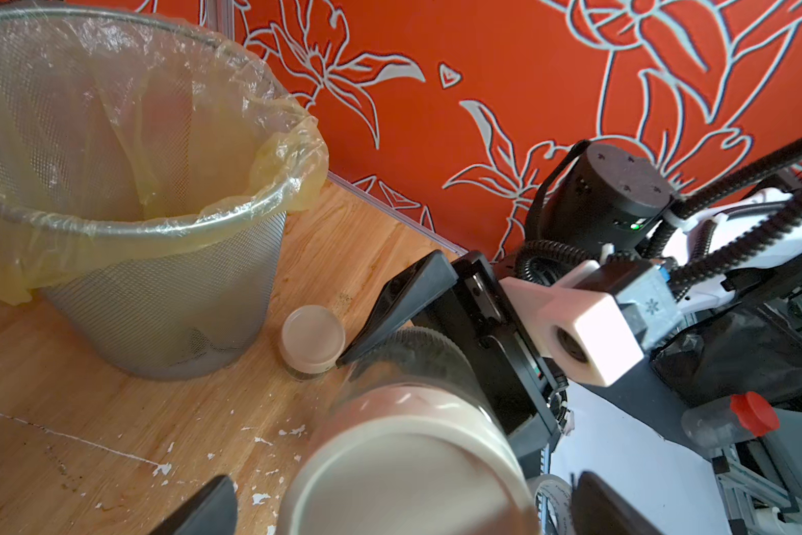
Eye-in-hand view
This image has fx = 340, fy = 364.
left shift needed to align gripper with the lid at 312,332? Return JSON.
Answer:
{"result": true}
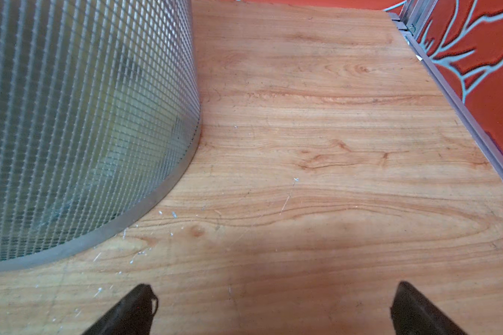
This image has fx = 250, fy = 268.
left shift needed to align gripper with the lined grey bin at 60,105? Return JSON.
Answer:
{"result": true}
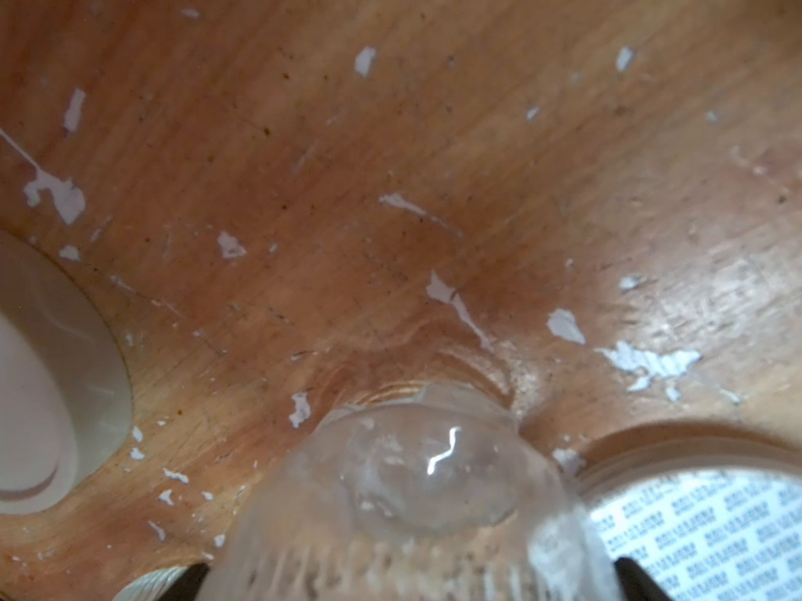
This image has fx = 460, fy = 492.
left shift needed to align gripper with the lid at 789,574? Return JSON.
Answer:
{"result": false}
